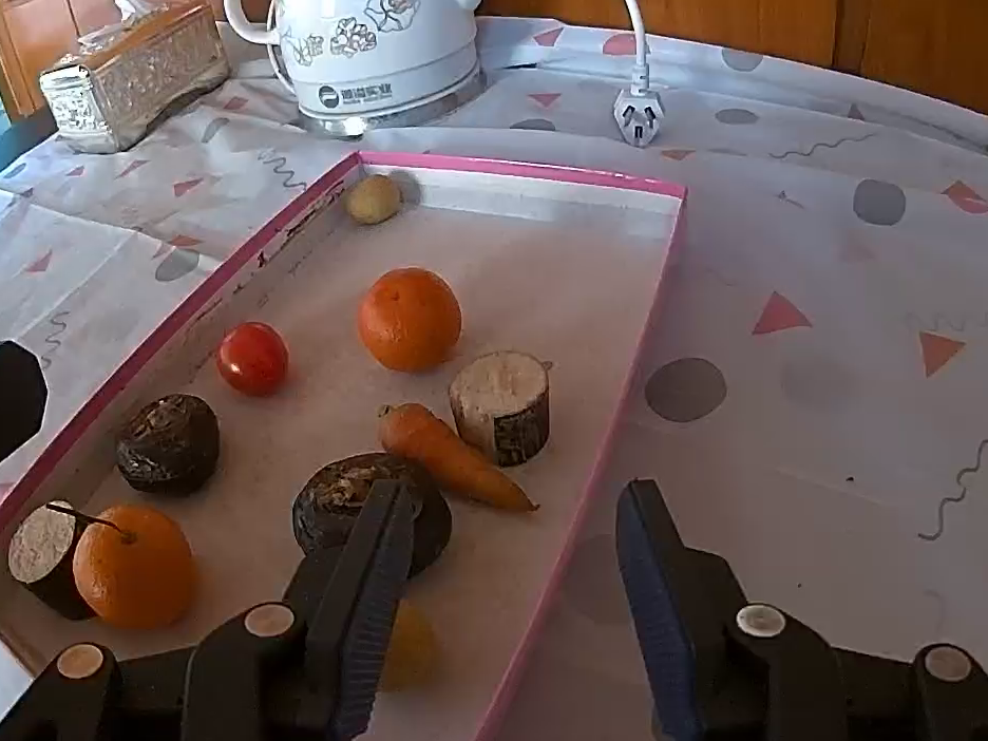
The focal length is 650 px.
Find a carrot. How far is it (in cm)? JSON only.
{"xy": [412, 432], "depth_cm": 20.3}
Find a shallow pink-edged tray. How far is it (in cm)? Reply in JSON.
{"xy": [553, 260], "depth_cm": 29.8}
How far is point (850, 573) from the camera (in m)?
0.172
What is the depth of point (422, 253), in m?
0.311
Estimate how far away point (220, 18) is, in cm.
69.0
